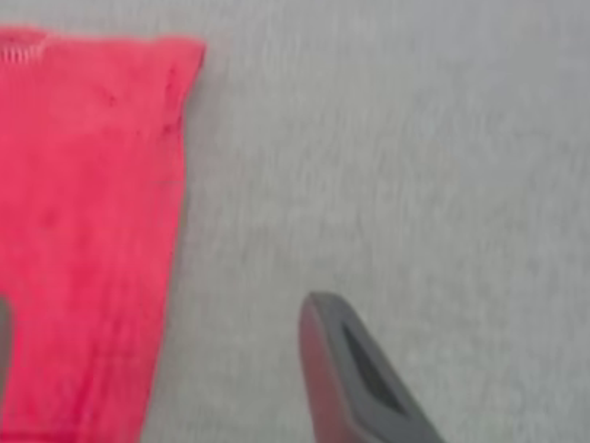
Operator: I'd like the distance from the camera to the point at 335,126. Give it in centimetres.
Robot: Roughly 26.3 centimetres.
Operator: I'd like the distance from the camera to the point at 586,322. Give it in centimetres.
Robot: Roughly 24.0 centimetres.
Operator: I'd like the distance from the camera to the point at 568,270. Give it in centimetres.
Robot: Roughly 24.9 centimetres.
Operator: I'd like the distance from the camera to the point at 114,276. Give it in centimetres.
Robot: Roughly 21.6 centimetres.
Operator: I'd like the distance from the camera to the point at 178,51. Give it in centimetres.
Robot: Roughly 26.3 centimetres.
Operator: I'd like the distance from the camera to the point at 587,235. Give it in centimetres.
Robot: Roughly 25.7 centimetres.
